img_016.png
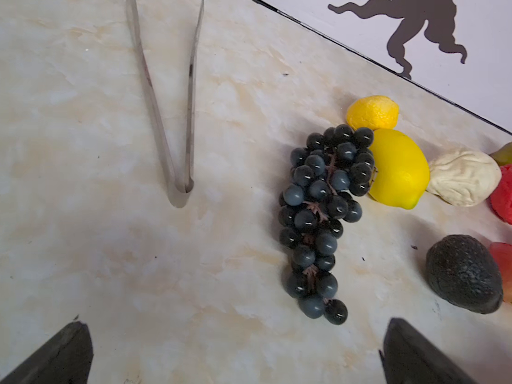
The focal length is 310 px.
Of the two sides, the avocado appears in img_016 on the right.
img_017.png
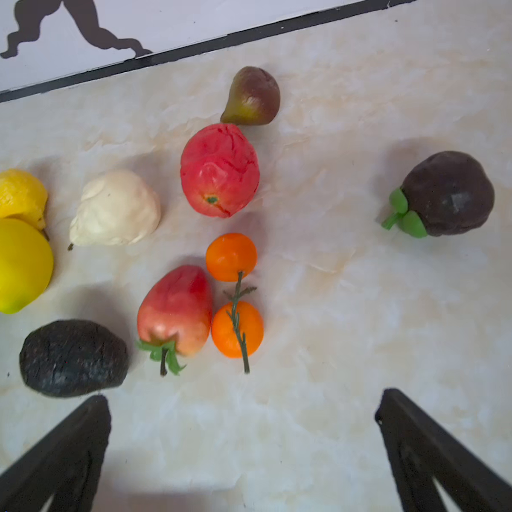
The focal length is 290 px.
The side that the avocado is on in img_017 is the left.
